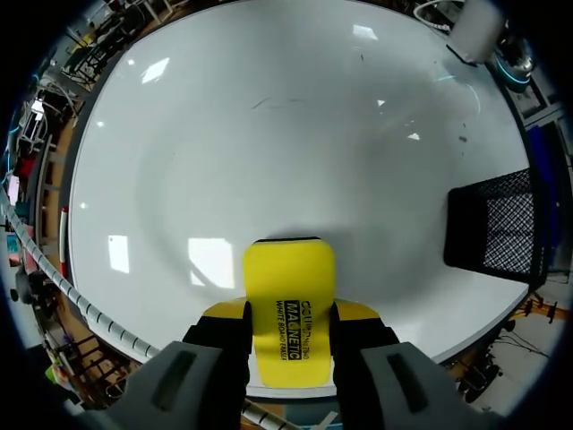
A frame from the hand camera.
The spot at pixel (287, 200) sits 0.132 metres from the camera.
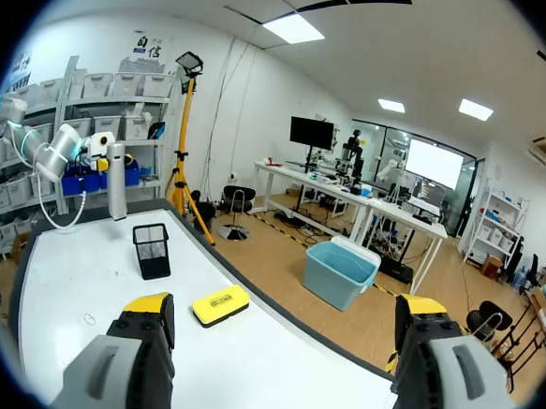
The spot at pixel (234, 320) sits 0.314 metres from the camera.
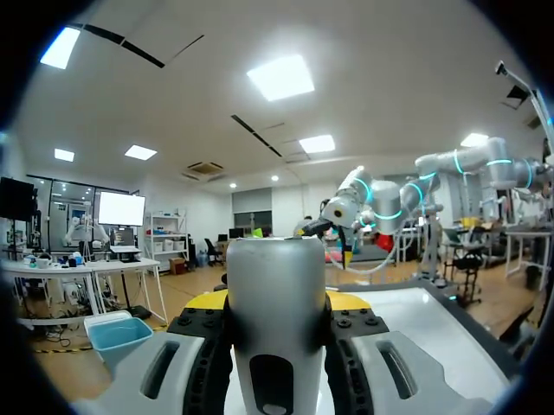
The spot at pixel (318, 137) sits 3.004 metres from the camera.
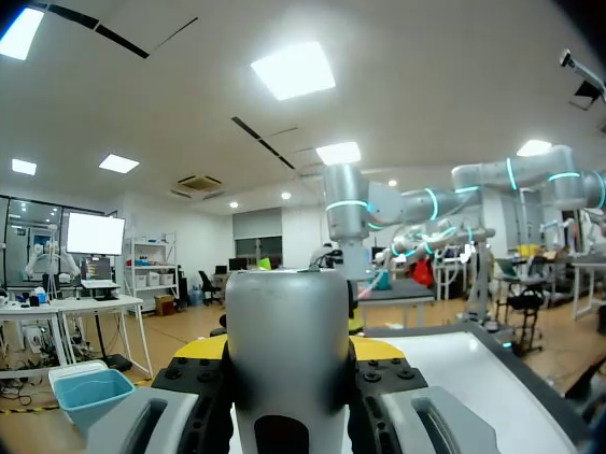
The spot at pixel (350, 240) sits 0.501 metres from the camera.
